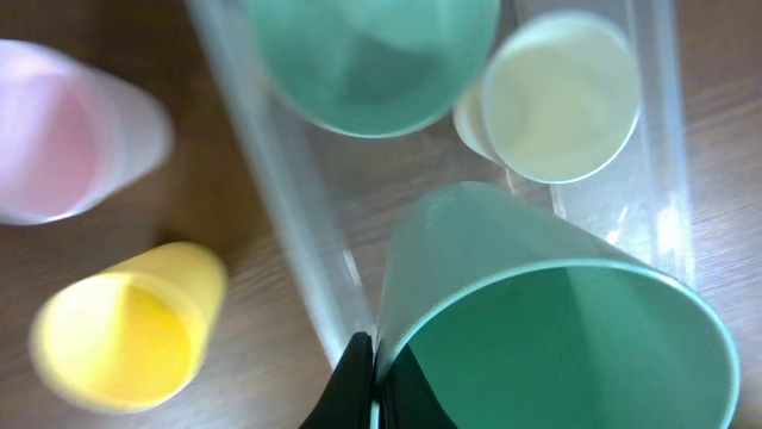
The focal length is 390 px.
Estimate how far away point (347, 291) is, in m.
0.290
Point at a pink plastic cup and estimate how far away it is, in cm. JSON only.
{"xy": [60, 132], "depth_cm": 19.6}
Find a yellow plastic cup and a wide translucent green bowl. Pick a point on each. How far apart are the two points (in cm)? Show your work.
Yellow plastic cup: at (125, 334), depth ≈ 22.4 cm
Wide translucent green bowl: at (370, 60), depth ≈ 23.9 cm
Offset in the image plane ≈ 21.9 cm
Depth offset = 23.9 - 22.4 = 1.5 cm
Total distance = √(offset in the image plane² + depth offset²) = √(21.9² + 1.5²) = 22.0 cm
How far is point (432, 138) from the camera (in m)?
0.267
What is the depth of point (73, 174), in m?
0.192
